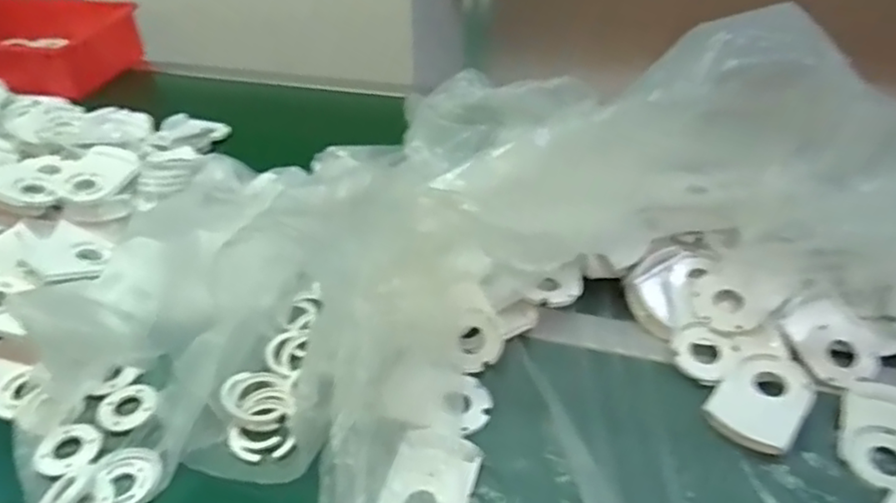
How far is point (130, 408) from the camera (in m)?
0.510
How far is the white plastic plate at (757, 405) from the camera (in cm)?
48.6
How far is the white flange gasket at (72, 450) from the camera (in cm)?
48.6
